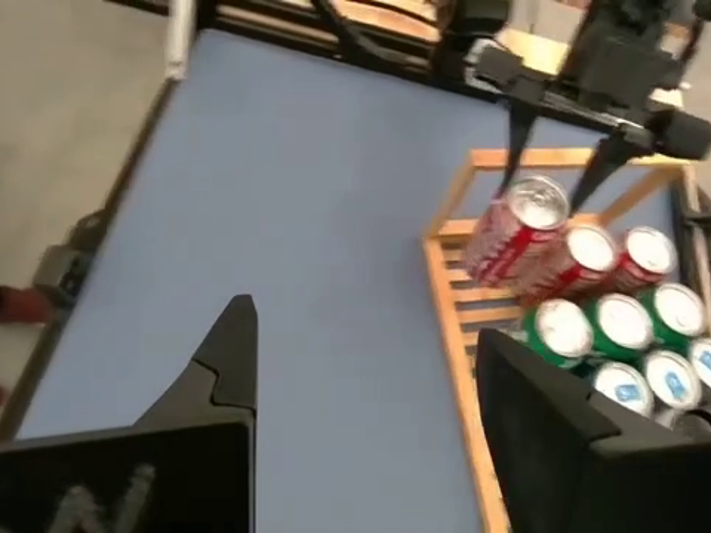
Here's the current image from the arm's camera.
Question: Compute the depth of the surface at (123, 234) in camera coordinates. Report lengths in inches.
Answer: 21.4 inches

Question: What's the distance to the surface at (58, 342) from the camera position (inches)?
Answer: 18.9 inches

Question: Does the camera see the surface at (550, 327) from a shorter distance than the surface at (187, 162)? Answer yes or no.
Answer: yes

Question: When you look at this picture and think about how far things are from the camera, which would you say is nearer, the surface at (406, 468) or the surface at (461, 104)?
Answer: the surface at (406, 468)

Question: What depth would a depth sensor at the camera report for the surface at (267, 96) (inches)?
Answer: 26.1 inches

